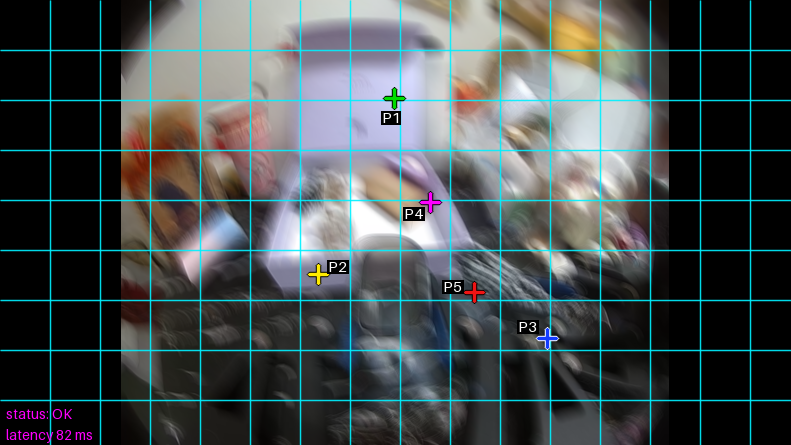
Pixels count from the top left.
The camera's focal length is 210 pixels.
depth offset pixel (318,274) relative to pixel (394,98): -10.7 centimetres
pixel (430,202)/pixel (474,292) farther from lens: Pixel (430,202)
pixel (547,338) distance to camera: 8.4 centimetres
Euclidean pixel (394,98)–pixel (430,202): 19.7 centimetres
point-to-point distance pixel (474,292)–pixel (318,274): 18.7 centimetres
